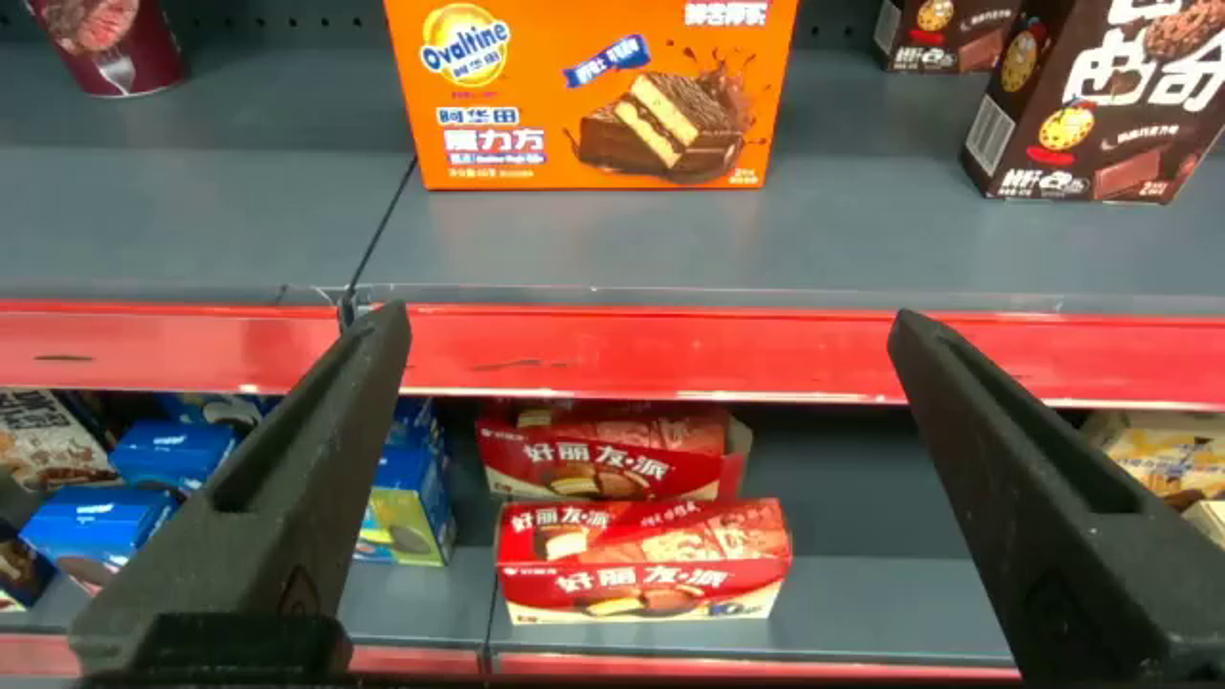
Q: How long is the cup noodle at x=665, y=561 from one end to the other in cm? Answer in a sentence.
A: End to end, the cup noodle at x=665, y=561 spans about 23.3 centimeters.
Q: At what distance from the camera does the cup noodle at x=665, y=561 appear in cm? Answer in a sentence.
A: From the lens, the cup noodle at x=665, y=561 is about 49.6 centimeters away.
